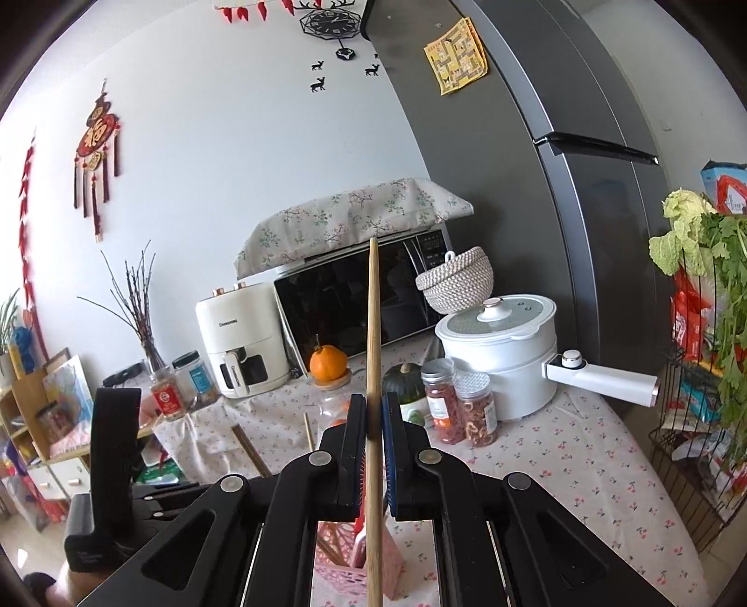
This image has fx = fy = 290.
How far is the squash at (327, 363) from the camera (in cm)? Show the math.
Actual span: about 7.8 cm
Edge pixels: (309, 361), (347, 366)
Span in the image = sqrt((347 - 309)^2 + (366 - 361)^2) = 38 px
Depth = focal length * actual span / span in the image = 290 * 7.8 / 38 = 59.5 cm
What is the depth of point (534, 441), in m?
0.39
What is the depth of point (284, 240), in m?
0.59
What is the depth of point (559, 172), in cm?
44.7
